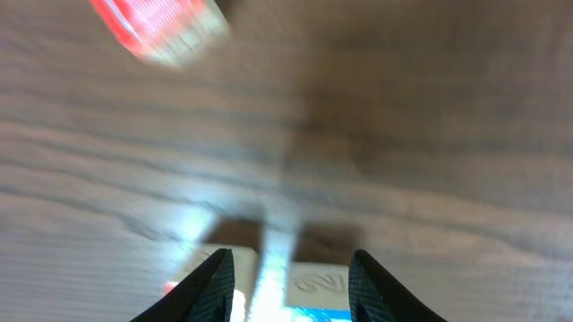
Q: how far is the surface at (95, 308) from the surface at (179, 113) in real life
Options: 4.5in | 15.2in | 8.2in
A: 4.5in
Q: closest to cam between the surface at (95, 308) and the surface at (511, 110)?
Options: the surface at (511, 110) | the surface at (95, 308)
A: the surface at (511, 110)
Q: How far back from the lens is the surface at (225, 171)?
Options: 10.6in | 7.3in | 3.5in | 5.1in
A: 5.1in
